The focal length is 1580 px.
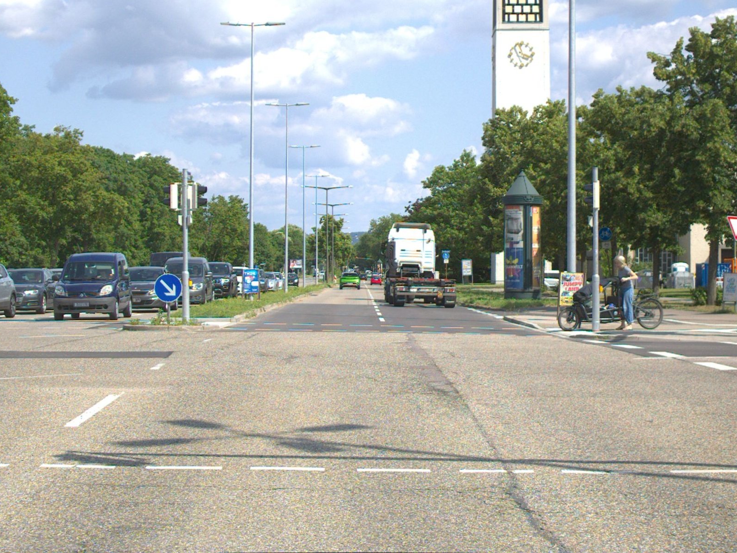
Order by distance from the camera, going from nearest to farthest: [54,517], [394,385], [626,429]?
[54,517], [626,429], [394,385]

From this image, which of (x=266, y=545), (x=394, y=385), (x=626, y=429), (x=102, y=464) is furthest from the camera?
(x=394, y=385)

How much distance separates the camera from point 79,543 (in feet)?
26.4

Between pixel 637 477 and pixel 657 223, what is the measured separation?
2077 inches

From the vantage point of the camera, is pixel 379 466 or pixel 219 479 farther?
pixel 379 466

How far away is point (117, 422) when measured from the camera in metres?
13.2

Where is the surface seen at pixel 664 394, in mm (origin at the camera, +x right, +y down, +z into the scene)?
(2999, 1188, 16043)

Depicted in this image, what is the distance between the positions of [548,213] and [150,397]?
50.1m

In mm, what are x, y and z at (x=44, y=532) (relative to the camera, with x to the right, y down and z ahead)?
(-1713, 1343, 8331)

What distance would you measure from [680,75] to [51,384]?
40.6m

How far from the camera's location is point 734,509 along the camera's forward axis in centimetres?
918

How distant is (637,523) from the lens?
885 cm

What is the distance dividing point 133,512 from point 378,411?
18.6ft

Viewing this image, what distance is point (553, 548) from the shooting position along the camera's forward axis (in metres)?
8.07

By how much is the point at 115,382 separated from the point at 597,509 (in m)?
8.70

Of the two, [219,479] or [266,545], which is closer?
[266,545]

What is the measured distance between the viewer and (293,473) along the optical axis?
34.4ft

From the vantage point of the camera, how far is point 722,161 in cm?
5191

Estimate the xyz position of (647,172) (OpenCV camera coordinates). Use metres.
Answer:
(9.75, -3.61, 55.24)

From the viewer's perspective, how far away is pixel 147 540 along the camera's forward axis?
820cm

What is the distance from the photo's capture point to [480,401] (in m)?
15.3

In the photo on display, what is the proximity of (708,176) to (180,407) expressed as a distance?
41.8 metres

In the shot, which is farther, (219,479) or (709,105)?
(709,105)
